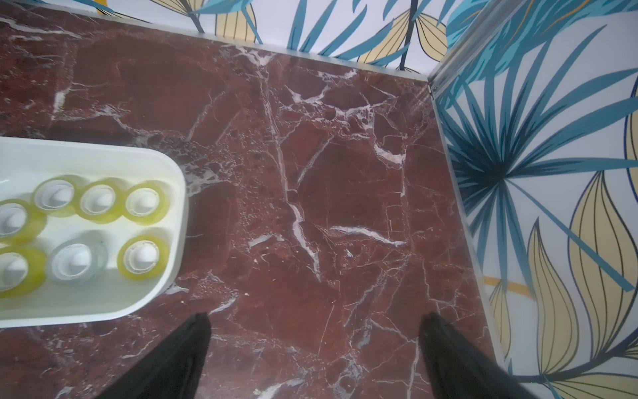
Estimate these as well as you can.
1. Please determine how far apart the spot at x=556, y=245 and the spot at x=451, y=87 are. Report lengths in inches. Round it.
15
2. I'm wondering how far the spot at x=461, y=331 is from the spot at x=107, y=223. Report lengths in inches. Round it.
20
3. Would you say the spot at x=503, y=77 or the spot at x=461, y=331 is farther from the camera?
spot at x=503, y=77
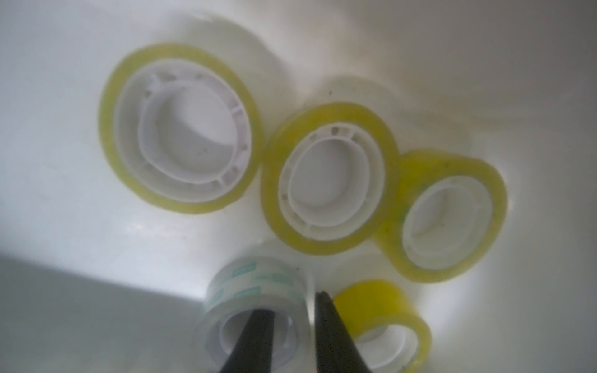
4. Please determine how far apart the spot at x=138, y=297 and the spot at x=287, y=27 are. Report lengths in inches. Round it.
4
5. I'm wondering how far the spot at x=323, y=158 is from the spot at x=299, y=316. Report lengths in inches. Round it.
2
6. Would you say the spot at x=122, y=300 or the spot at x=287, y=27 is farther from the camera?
spot at x=122, y=300
